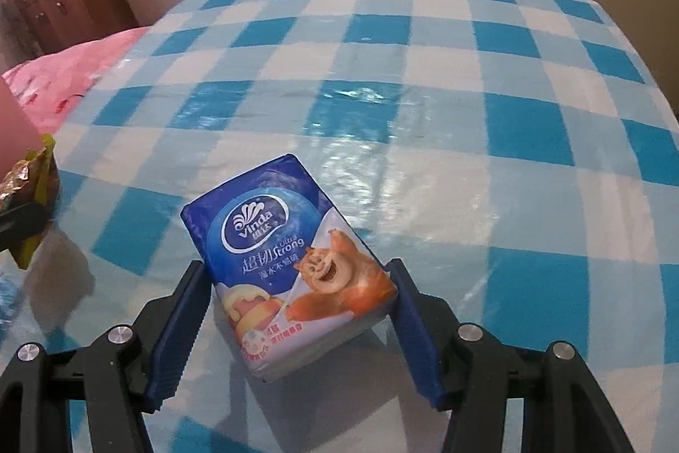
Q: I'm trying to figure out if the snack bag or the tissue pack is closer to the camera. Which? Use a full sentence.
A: The nearer to the camera, of the snack bag and the tissue pack, is the tissue pack.
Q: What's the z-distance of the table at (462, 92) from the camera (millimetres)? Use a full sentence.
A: The range from the camera to the table is 201mm.
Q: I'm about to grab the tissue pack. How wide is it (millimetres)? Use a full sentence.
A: Width-wise, the tissue pack comes in at 50mm.
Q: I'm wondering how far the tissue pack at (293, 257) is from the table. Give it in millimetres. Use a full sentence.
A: The straight-line distance between the table and the tissue pack is 167mm.
